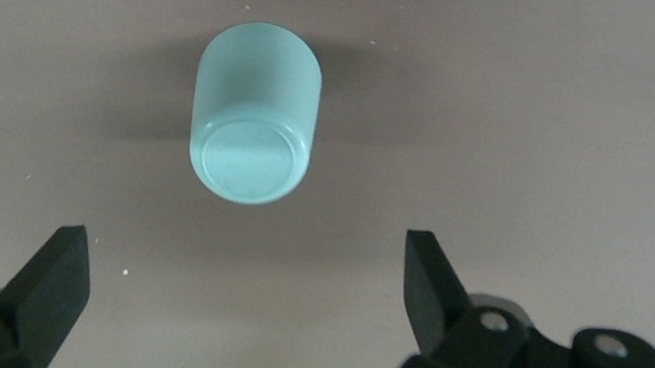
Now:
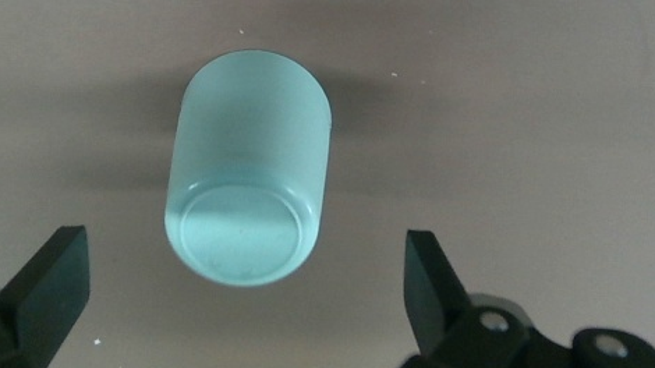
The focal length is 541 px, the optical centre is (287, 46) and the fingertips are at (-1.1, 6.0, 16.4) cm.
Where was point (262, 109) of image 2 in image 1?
[265, 65]
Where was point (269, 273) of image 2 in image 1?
[271, 192]
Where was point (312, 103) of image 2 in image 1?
[305, 63]
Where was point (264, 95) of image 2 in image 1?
[266, 55]
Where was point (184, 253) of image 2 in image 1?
[205, 176]
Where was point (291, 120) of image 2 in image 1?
[288, 75]
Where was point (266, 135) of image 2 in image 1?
[268, 85]
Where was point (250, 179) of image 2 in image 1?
[255, 117]
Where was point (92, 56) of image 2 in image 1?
[126, 28]
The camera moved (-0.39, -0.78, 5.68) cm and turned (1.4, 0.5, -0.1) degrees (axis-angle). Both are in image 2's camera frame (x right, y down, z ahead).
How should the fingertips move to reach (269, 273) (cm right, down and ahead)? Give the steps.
Same point in image 1: (271, 192)
Lens distortion: small
With the camera's turn undone = (271, 192) rotated by (-1.4, -0.5, 0.1) degrees = (266, 206)
Parallax in y = 206 - 273 = -67 px
Pixels from centre = 206 - 46 = 160 px
Depth = (focal length * move down - pixels from centre * move ahead) / parallax = (541 * (-0.78) - 160 * 5.68) / (-67) = (-421.98 - 908.8) / (-67) = -1330.78 / (-67) = 19.9 cm
Right of the camera = (x - centre x) * depth / focal length = (269 - 287) * 19.9 / 541 = -0.7 cm
Down from the camera = (y - centre y) * depth / focal length = (273 - 46) * 19.9 / 541 = 8.3 cm
From the fingertips = (right, down, depth) - fingertips = (-0.7, 8.3, 19.9) - (-1.1, 6.0, 16.4) = (0.4, 2.3, 3.5) cm
Would the fingertips close on that exact spot? no
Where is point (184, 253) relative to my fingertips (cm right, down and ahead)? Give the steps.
Same point in image 1: (205, 176)
Lens distortion: small
With the camera's turn undone = (205, 176) rotated by (-1.4, -0.5, 0.1) degrees = (199, 190)
Parallax in y = 190 - 253 = -63 px
Pixels from centre = 190 - 46 = 144 px
Depth = (focal length * move down - pixels from centre * move ahead) / parallax = (541 * (-0.78) - 144 * 5.68) / (-63) = (-421.98 - 817.92) / (-63) = -1239.9 / (-63) = 19.7 cm
Right of the camera = (x - centre x) * depth / focal length = (184 - 287) * 19.7 / 541 = -3.8 cm
Down from the camera = (y - centre y) * depth / focal length = (253 - 46) * 19.7 / 541 = 7.5 cm
From the fingertips = (right, down, depth) - fingertips = (-3.8, 7.5, 19.7) - (-1.1, 6.0, 16.4) = (-2.7, 1.5, 3.3) cm
Would the fingertips close on that exact spot? no
